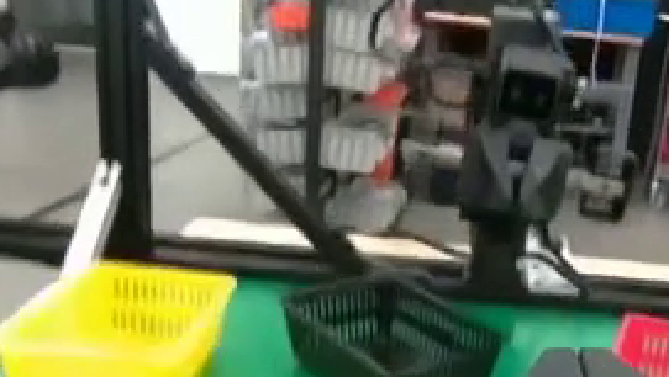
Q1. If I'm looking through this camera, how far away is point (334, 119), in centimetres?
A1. 260.0 cm

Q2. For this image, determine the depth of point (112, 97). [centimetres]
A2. 77.4 cm

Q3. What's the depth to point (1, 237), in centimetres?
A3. 83.9 cm

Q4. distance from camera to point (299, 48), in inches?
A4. 97.2 in

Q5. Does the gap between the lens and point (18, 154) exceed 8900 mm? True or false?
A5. false

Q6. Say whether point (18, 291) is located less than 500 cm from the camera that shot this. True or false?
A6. true

